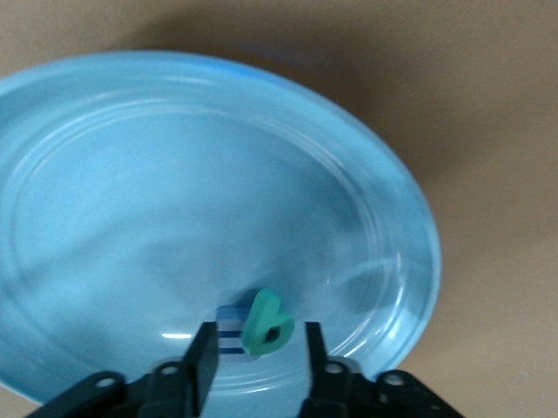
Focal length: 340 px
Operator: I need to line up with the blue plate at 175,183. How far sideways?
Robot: left: 29 millimetres
